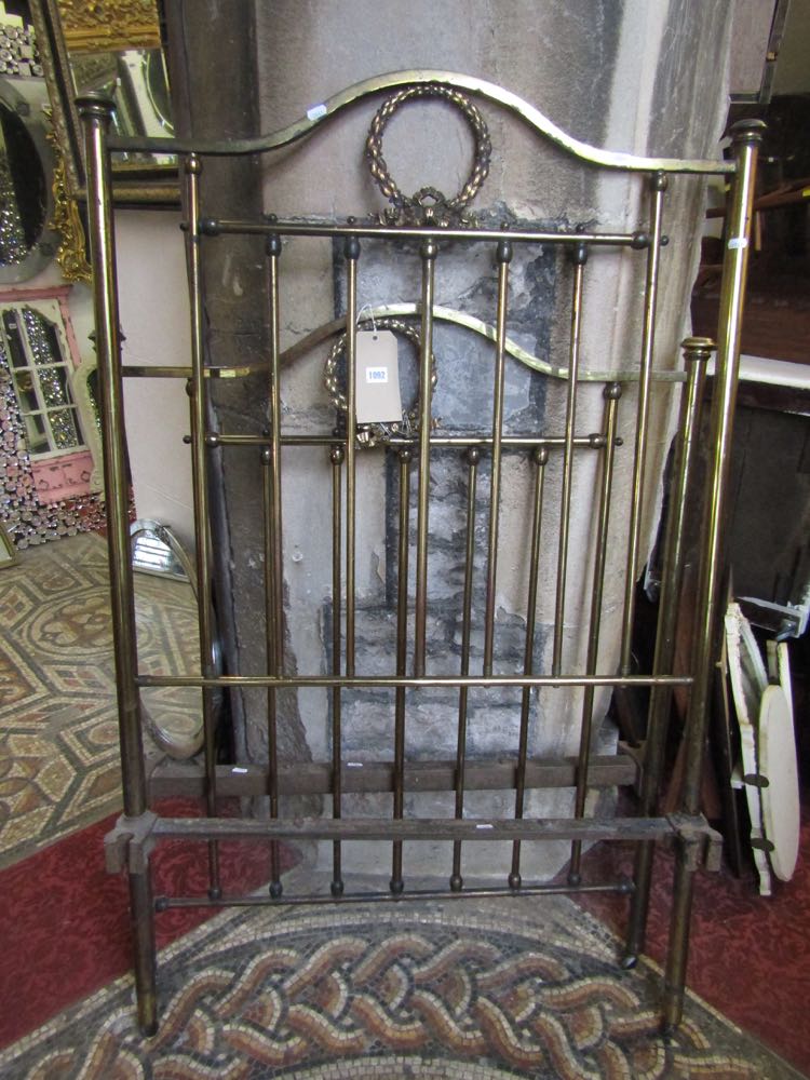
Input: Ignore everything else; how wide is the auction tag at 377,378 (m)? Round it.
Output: About 0.07 m.
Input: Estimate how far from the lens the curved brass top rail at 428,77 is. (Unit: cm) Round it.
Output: Looks like 149 cm.
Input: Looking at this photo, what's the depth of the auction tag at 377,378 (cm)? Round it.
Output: Around 164 cm.
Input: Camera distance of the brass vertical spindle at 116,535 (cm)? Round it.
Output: I'd say 156 cm.
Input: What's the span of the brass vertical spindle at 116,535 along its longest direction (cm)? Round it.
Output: Estimated 139 cm.
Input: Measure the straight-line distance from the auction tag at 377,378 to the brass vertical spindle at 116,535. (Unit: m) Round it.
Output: About 0.46 m, straight-line.
